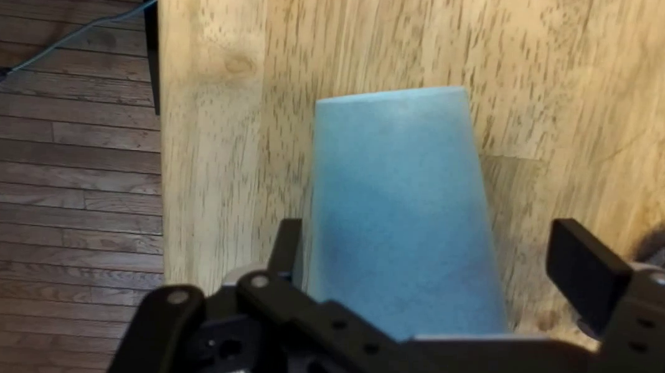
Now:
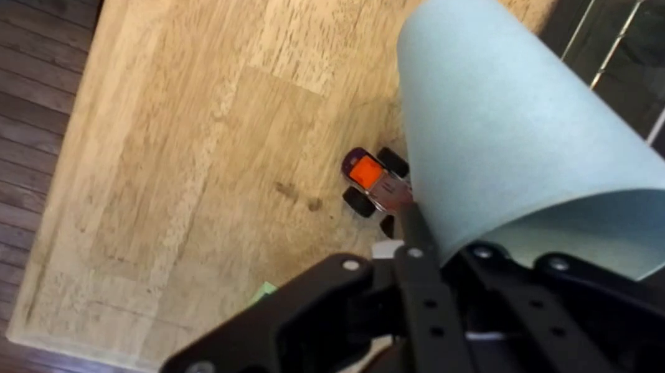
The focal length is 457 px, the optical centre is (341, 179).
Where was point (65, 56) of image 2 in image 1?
[130, 92]
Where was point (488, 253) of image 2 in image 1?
on the gripper
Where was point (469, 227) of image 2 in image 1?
moved
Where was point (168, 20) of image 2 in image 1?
[265, 113]
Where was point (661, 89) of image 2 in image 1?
out of view
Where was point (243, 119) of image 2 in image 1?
hidden
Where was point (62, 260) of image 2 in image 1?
out of view
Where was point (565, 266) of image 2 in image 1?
on the gripper
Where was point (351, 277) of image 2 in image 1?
on the gripper
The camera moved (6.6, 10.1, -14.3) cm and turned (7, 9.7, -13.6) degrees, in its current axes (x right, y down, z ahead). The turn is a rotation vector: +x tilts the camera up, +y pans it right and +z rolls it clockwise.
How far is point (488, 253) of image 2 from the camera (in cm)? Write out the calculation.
Match in image 1: it moves with the camera, so can't triangulate
Estimated depth ≈ 12.7 cm
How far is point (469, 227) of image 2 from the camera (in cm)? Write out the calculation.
Match in image 1: it moved, so can't triangulate
Estimated depth ≈ 12.8 cm
